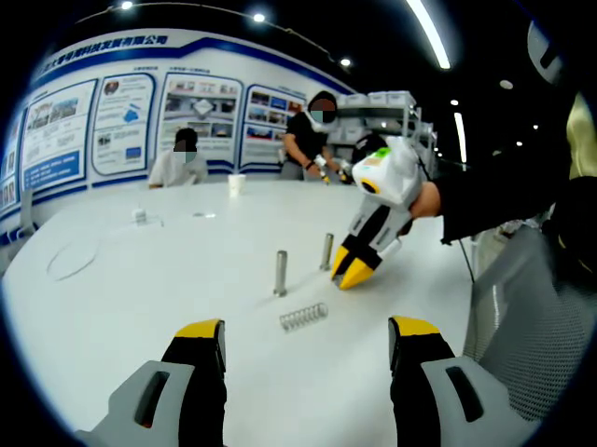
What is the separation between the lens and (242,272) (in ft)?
0.893

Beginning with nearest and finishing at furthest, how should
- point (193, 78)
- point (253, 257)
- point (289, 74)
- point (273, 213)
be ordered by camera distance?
point (253, 257)
point (273, 213)
point (193, 78)
point (289, 74)

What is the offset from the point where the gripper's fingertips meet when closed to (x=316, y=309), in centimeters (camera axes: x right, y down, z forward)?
(1.2, 3.2, 9.3)

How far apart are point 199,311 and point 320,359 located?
13.8 cm

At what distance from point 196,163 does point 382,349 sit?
5.924ft

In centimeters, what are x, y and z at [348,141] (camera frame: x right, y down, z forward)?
(64.5, -125.7, 257.2)

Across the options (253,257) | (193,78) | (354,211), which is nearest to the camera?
(253,257)

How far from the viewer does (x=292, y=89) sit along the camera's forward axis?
231.0 centimetres

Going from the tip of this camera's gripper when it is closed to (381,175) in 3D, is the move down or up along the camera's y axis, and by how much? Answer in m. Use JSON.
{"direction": "up", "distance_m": 0.118}

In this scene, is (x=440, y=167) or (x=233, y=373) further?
(x=440, y=167)

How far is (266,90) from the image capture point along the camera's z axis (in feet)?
6.810

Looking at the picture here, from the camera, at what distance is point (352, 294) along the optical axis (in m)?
0.250

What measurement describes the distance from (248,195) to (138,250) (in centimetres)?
54.3

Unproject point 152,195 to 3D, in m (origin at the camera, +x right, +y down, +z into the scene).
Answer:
(-0.660, -0.149, 0.673)

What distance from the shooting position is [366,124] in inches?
113.14

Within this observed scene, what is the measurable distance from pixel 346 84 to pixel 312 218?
3.669 m

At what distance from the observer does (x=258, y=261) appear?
0.308 m

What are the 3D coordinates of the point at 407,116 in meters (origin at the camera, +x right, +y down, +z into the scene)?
(1.187, -1.283, 1.763)

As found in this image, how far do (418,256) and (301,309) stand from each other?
315 millimetres

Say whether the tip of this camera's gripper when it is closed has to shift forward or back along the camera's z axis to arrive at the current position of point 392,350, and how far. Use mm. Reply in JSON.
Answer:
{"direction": "back", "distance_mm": 25}

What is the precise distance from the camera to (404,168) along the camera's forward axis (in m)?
0.193

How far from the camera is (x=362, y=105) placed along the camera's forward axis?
2.182 metres

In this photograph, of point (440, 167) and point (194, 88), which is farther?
point (440, 167)

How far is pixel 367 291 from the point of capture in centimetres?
26.0

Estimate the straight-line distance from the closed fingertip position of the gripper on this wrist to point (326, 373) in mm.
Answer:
72

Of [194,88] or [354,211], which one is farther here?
[194,88]
